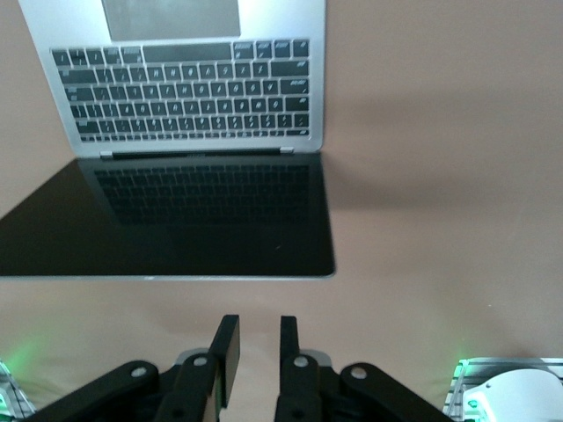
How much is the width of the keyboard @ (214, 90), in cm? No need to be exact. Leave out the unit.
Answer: 10
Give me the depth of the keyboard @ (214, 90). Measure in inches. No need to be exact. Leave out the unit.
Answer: 15
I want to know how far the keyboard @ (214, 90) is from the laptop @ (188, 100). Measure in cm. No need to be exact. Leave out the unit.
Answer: 3
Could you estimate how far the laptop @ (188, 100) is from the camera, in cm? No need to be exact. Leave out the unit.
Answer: 38
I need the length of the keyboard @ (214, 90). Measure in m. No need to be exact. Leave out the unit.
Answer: 0.27
